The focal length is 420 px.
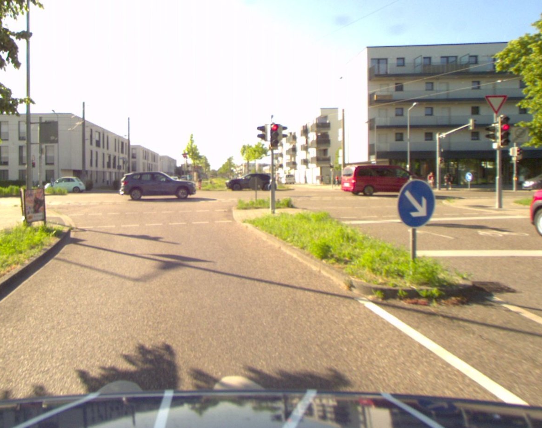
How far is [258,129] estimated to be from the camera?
581 inches

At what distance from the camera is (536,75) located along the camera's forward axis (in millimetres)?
17444

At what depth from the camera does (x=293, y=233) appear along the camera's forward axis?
392 inches

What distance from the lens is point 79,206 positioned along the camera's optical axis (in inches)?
776

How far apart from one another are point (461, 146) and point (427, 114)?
522 cm

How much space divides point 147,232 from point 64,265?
4.00 m

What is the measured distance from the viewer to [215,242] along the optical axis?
9.55m

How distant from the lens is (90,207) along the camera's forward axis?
19223 mm

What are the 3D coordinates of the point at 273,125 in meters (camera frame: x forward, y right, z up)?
(14.70, -0.10, 3.05)

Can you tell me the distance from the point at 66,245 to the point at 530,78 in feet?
59.1

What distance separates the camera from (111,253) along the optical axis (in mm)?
8510

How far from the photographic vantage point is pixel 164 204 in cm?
2173

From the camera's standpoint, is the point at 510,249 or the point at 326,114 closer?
the point at 510,249

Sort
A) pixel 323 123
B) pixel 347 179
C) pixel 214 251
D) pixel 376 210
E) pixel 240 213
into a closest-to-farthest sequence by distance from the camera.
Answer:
pixel 214 251
pixel 240 213
pixel 376 210
pixel 347 179
pixel 323 123

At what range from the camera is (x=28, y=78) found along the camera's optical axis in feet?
32.2

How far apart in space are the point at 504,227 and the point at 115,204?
1610 centimetres

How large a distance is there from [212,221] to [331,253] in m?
6.88

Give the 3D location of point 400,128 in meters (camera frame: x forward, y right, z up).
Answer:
(52.95, 13.86, 10.06)

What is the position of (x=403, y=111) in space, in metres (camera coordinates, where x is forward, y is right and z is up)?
(53.08, 14.30, 12.01)

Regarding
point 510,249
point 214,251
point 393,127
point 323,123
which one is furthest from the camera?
point 323,123

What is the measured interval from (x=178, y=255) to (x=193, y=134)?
6800 centimetres

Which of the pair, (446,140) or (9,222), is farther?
(446,140)

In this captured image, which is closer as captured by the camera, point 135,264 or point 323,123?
point 135,264
